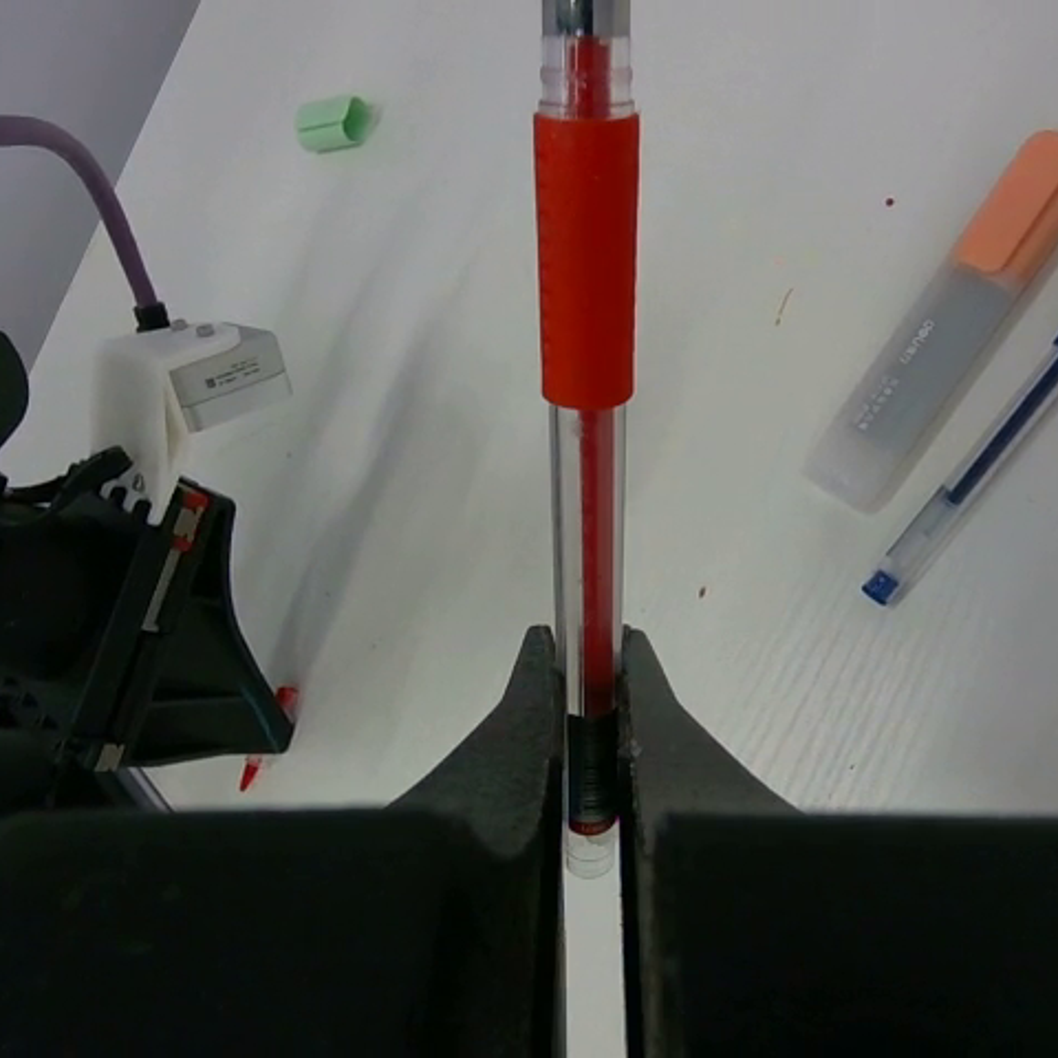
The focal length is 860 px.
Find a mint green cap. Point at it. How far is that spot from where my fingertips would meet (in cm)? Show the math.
Where the fingertips would meet: pixel (595, 651), depth ≈ 14.9 cm
Mint green cap: pixel (333, 122), depth ≈ 42.8 cm
Forward = object depth - fingertip depth = 42.8 - 14.9 = 27.9 cm
Right of the fingertips ≈ -13.4 cm
Down from the fingertips ≈ -22.5 cm
Straight-line distance = √(forward² + right² + down²) = √(27.9² + (-13.4)² + (-22.5)²) = 38.3 cm
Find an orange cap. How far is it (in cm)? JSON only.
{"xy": [1054, 175], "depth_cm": 22.9}
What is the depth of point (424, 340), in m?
0.376
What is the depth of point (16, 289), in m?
0.608
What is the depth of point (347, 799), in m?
0.339
